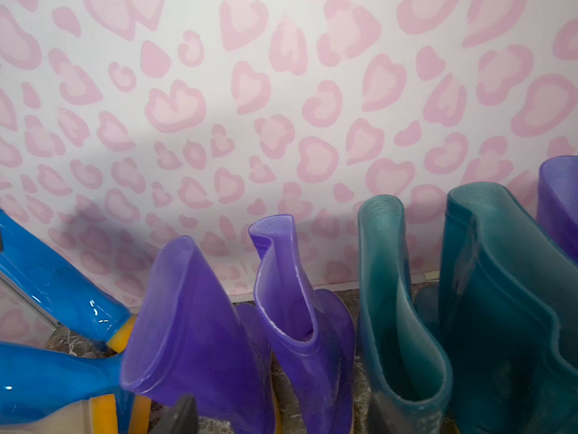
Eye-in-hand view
Should someone who says the glossy dark teal rubber boot at pixel x=560, y=366 appears left of the gripper in the wrist camera view be corrected?
Yes
With zero at the image's left edge, would a horizontal ruler reading at the glossy dark teal rubber boot at pixel x=560, y=366 exceed one at the purple rain boot at pixel x=306, y=348?
Yes
